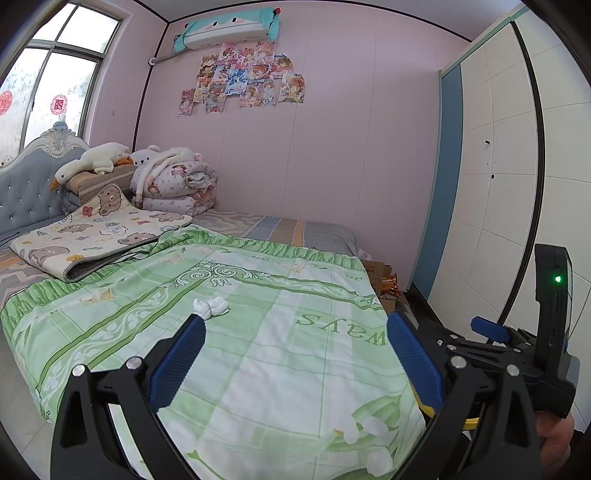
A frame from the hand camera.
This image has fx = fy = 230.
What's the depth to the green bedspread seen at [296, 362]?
approx. 14.8 in

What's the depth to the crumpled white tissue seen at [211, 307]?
approx. 18.7 in

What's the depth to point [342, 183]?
approx. 67.8 in

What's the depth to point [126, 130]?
approx. 65.8 in

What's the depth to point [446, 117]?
approx. 50.6 in

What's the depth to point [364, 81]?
approx. 55.9 in

